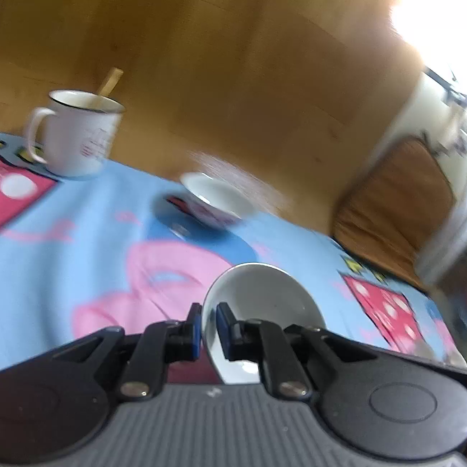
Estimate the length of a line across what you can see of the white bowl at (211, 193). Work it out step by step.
Real size ~ 8.3 cm
Opposite edges: (180, 178), (241, 220)
Size in the image = sqrt((241 - 180)**2 + (220 - 178)**2) = 74 px
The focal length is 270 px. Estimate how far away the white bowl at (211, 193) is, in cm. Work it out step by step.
Distance from the camera = focal length * real size / size in the image = 270 * 8.3 / 74 = 30.3 cm
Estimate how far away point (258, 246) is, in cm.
32.4
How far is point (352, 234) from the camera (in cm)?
50.2
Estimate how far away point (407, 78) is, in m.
0.309
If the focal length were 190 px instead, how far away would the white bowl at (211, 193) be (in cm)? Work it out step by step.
Distance from the camera = focal length * real size / size in the image = 190 * 8.3 / 74 = 21.3 cm
